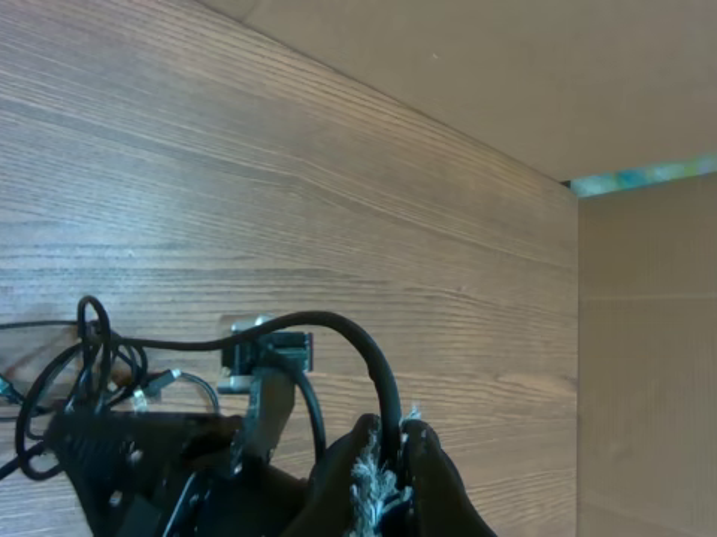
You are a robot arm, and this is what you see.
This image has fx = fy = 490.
Input: Using depth, how far is the spot at pixel (53, 70) from the spot at pixel (359, 228)?
Output: 344 mm
Input: Is it more than 200 mm from the camera to the spot at pixel (8, 288)? Return a boolean.
Output: true
Input: The spot at pixel (578, 172) or the spot at pixel (76, 252): which one is farther away from the camera?
Output: the spot at pixel (578, 172)
Input: what depth is the spot at pixel (156, 151) at
Output: 482 mm
Input: How far does the camera sit from the spot at pixel (53, 70)?
Output: 437 mm
Input: In the actual world, the spot at pixel (156, 151) is how far from the spot at pixel (76, 252)?
Output: 119 mm
Input: Ranking the spot at pixel (565, 330) and the spot at pixel (359, 228) by distance from the camera, which comes out farther?
Output: the spot at pixel (565, 330)
